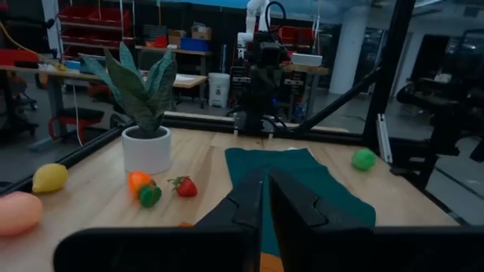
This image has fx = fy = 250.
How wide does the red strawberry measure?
About 1.2 inches.
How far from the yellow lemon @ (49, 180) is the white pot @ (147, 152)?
About 6.1 inches.
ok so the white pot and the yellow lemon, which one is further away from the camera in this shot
The white pot.
